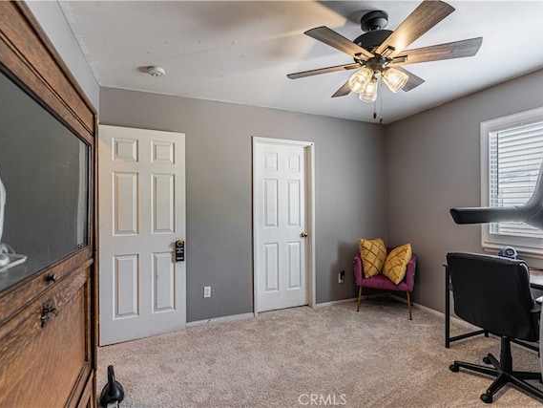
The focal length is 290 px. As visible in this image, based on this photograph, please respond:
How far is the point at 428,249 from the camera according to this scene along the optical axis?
3434mm

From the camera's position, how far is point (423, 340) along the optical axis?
268 cm

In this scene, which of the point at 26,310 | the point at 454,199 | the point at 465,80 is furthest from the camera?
the point at 454,199

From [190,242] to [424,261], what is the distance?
2.74 meters

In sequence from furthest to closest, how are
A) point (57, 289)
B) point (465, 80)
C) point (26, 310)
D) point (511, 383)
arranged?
point (465, 80) → point (511, 383) → point (57, 289) → point (26, 310)

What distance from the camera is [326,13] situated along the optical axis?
1.74 metres

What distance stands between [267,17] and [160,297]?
2621mm

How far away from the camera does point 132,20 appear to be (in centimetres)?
185

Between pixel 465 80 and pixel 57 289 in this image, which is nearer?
pixel 57 289

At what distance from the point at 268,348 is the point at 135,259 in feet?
4.98

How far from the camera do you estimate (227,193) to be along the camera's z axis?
333 cm

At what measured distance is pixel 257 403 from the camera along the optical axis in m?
1.90

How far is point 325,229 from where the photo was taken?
3802 millimetres

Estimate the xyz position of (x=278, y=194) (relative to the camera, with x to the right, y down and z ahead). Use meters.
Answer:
(0.09, -0.12, 3.65)

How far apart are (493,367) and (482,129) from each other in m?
2.14

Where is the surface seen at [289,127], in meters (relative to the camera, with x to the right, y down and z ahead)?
(0.23, -0.94, 3.61)

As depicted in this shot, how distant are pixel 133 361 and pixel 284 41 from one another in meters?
2.74

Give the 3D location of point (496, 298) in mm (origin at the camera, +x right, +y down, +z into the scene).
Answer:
(1476, 618, 1864)

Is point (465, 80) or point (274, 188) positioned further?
point (274, 188)

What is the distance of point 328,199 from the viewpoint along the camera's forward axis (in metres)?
3.83

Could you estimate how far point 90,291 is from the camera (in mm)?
1522

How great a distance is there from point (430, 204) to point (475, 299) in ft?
5.42

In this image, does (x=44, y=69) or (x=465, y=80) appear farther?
(x=465, y=80)
